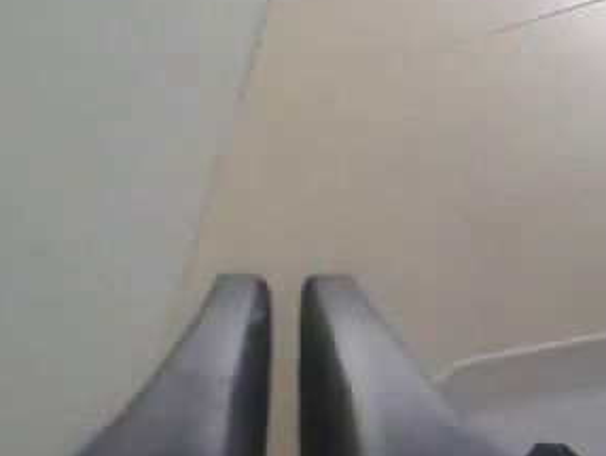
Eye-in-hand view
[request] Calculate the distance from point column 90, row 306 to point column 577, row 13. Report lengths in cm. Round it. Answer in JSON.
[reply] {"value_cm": 41}
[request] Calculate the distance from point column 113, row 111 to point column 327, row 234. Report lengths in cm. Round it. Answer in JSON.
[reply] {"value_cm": 17}
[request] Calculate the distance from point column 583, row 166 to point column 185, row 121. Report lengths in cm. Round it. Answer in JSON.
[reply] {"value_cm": 32}
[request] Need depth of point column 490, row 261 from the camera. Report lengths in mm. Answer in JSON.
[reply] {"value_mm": 639}
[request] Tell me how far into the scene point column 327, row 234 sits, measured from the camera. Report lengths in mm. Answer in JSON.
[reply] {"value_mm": 737}
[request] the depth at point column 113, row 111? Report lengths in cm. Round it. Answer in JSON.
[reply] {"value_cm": 73}
